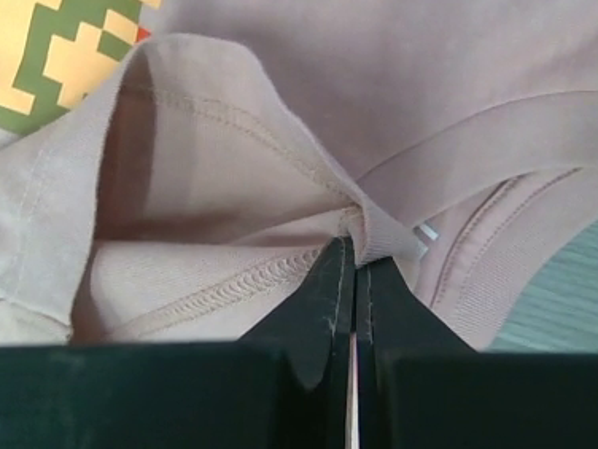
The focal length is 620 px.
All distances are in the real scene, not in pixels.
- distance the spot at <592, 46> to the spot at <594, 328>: 9.3 cm
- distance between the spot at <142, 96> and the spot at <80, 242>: 4.7 cm
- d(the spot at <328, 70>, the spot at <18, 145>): 9.8 cm
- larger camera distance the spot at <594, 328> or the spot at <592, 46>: The spot at <594, 328>
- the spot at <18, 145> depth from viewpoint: 19.9 cm
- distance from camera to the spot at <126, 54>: 18.1 cm
